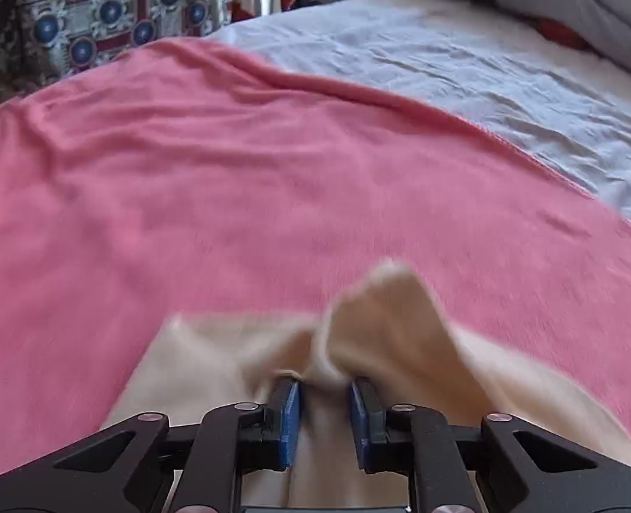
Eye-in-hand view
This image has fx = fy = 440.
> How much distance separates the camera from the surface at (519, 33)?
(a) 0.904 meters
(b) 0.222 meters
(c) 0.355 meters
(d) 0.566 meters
(d)
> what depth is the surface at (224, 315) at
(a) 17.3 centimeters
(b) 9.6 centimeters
(a)
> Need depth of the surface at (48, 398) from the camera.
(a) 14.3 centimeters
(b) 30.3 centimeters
(a)
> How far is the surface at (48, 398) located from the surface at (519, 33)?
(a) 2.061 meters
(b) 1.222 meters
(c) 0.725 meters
(c)
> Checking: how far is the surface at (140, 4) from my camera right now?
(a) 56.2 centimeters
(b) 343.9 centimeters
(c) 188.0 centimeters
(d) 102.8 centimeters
(d)
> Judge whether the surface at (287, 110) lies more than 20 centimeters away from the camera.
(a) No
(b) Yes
(b)
